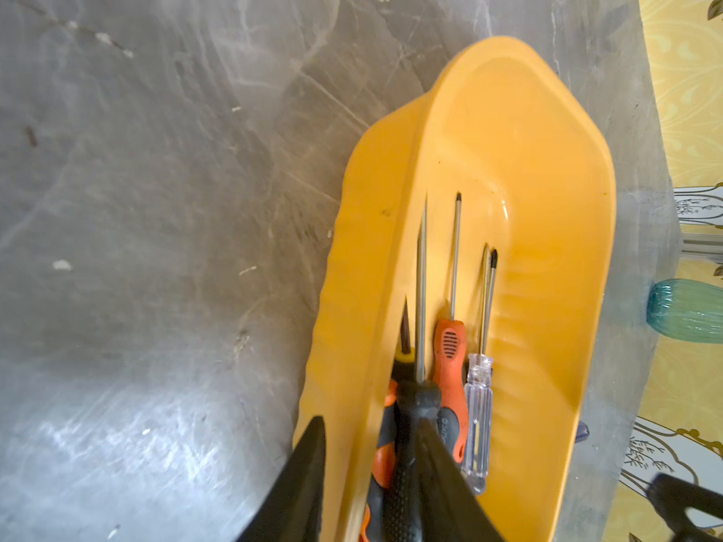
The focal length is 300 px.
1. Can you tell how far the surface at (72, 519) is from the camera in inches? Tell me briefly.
The camera is separated from the surface at (72, 519) by 4.1 inches.
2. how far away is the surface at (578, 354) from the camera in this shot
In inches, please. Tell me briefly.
From the viewpoint of this photo, the surface at (578, 354) is 7.2 inches away.
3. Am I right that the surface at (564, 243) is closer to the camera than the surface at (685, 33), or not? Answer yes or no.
Yes.
